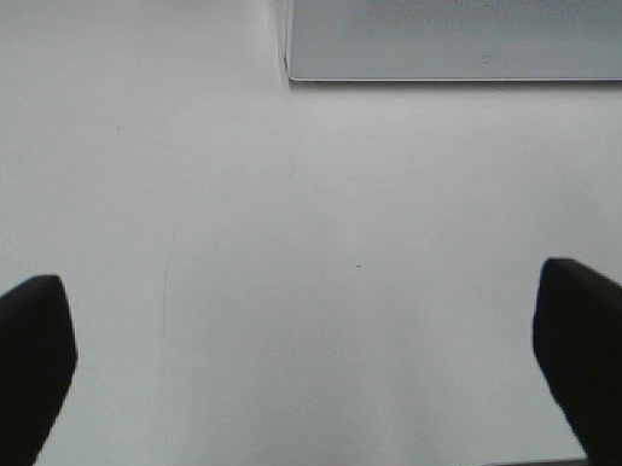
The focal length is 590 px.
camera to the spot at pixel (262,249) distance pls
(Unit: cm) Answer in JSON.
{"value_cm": 42.5}
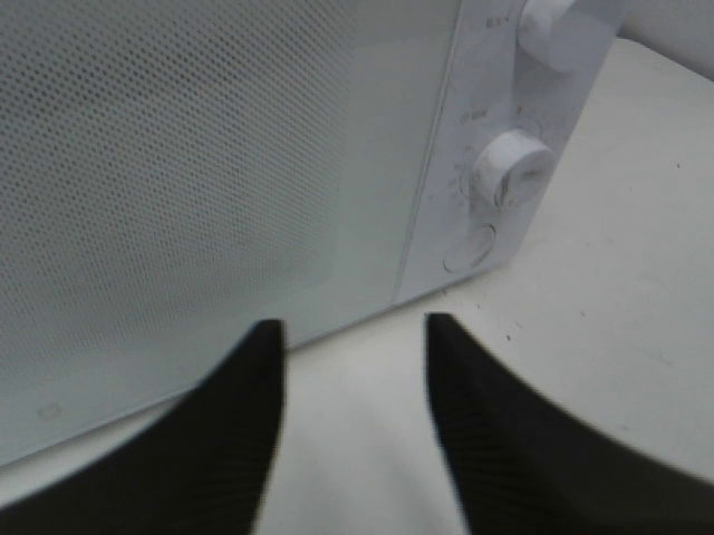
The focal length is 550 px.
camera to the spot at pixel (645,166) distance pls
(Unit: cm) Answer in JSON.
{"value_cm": 44.6}
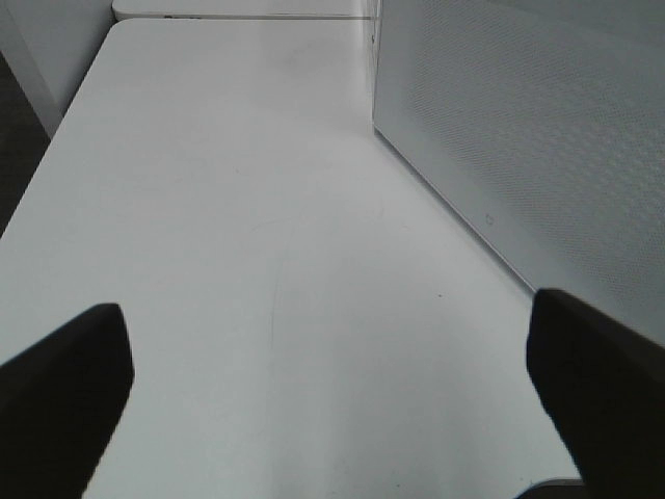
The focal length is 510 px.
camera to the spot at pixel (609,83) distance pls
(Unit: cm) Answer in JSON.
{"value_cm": 29.0}
